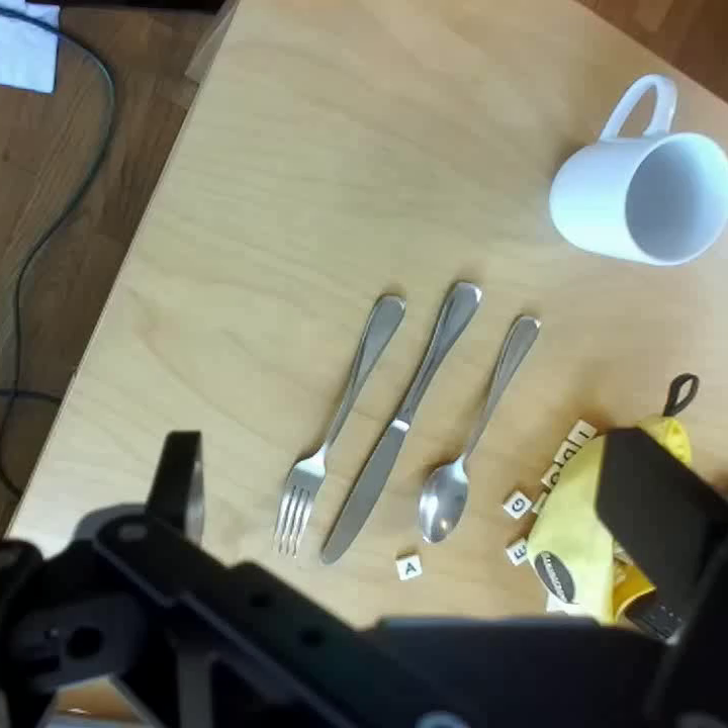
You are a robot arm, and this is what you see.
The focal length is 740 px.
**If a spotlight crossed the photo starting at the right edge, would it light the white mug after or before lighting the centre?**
before

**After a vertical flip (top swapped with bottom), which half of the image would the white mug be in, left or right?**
right

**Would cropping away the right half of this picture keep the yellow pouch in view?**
no

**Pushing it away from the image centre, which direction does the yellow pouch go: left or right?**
right

